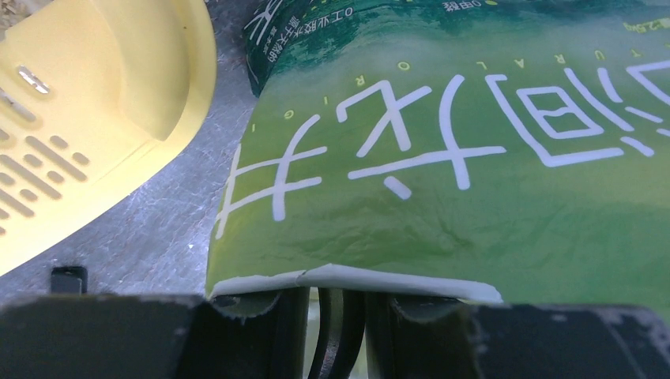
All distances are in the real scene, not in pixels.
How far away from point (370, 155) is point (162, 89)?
3.96 inches

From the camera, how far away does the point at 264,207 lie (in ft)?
0.294

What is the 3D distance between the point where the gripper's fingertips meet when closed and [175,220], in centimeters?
19.3

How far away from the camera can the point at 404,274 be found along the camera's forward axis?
0.074 meters

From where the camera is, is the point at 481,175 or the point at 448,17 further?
the point at 448,17

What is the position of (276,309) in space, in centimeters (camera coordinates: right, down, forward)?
(-1.2, 2.3, 6.5)

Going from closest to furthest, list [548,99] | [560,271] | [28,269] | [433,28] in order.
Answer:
[560,271] < [548,99] < [433,28] < [28,269]

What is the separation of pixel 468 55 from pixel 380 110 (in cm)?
4.0

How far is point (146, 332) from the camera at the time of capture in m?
0.032

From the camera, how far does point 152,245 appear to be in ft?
0.943

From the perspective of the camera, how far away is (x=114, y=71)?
13.0cm

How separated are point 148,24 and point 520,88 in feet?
0.433

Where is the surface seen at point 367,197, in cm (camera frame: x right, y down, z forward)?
(0.7, 0.2, 8.3)

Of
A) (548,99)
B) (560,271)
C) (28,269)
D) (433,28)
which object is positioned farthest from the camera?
(28,269)

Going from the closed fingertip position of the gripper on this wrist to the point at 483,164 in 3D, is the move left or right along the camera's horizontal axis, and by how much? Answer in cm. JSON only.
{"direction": "right", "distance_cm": 3.8}

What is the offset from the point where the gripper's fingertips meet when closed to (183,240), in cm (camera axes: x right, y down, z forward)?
(-13.6, 2.6, 15.0)

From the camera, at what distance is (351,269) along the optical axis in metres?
0.075

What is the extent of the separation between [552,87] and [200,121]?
0.152m

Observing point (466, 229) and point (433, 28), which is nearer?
point (466, 229)

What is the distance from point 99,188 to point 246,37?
13.6cm

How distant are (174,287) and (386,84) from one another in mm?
303

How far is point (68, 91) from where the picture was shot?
0.133 meters

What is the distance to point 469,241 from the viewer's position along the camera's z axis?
0.078 m

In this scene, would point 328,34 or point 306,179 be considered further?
point 328,34

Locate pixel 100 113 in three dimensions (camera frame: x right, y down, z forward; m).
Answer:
(-0.098, -0.032, 0.138)

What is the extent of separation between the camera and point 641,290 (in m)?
0.072

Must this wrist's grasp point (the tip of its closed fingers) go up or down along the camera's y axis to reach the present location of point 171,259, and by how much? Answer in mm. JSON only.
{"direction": "down", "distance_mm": 43}
